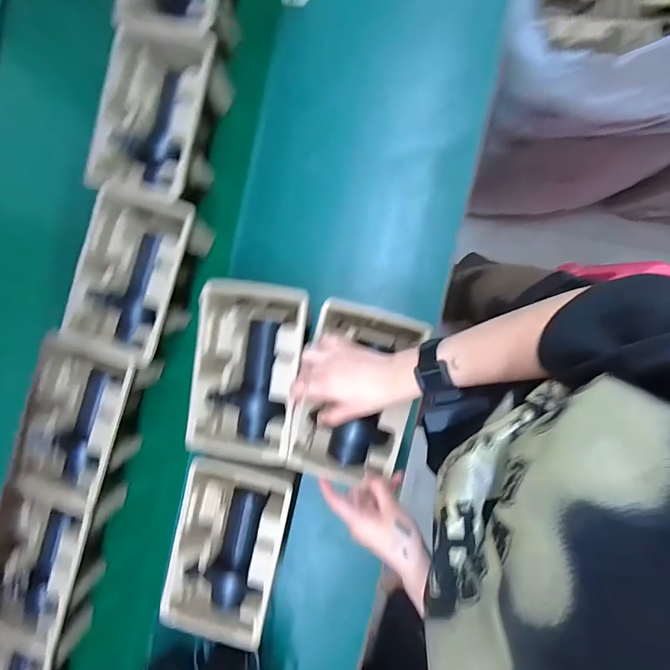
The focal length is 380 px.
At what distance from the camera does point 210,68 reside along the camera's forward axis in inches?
21.06

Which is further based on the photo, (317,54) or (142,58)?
(317,54)

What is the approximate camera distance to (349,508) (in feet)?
1.519

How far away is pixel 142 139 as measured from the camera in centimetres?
56.1

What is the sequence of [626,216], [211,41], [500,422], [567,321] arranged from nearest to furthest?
[567,321]
[500,422]
[211,41]
[626,216]

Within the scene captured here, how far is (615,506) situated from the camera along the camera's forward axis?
163 millimetres

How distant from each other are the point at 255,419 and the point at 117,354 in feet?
0.739

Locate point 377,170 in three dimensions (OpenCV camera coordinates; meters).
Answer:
(0.071, -0.278, 0.645)

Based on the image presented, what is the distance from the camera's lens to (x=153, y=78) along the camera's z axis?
56.3 centimetres

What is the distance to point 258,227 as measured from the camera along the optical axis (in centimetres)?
62.9

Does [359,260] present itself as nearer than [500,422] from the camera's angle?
No

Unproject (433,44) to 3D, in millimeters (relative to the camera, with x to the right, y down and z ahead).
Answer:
(154, -456, 600)

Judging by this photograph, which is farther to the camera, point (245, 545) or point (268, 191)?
point (268, 191)

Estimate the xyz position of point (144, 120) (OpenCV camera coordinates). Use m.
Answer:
(-0.279, -0.315, 0.563)

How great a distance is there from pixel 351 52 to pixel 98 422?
2.282 ft

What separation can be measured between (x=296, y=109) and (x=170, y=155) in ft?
0.741

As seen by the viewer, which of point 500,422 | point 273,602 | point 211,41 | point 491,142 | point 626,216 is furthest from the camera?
point 626,216

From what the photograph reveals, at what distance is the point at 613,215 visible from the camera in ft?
3.779

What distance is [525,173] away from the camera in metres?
1.091

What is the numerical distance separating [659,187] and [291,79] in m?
0.993

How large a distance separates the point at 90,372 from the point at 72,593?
326mm

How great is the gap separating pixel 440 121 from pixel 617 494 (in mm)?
595

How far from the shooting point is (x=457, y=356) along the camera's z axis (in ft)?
1.238
